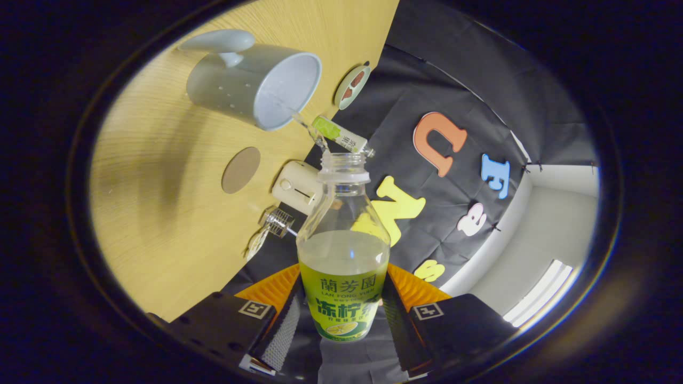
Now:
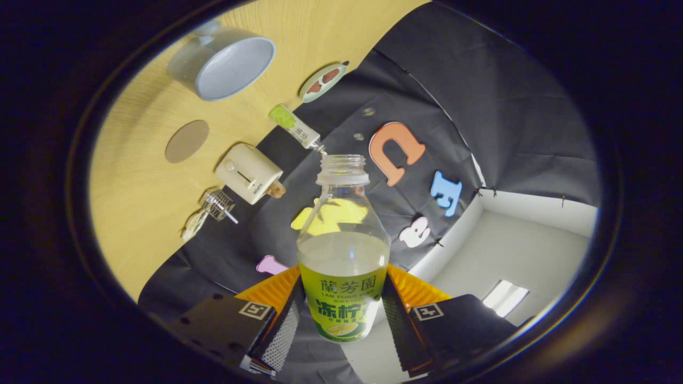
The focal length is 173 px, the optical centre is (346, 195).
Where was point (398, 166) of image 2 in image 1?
[446, 155]
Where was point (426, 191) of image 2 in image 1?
[477, 176]
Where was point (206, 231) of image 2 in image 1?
[268, 247]
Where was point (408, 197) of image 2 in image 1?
[461, 184]
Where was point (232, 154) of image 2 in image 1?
[286, 173]
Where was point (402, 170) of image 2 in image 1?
[450, 159]
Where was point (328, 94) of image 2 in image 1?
[360, 97]
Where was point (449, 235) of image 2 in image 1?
[505, 218]
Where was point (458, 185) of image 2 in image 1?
[505, 165]
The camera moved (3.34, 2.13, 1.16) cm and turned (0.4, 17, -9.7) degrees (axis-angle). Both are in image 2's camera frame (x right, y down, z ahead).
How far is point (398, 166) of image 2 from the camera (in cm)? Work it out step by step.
In image 1: (446, 155)
Lens distortion: too large to triangulate
Depth by eye: about 87.0 cm
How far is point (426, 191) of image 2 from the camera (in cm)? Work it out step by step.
In image 1: (477, 176)
Lens distortion: too large to triangulate
Depth by eye: about 99.7 cm
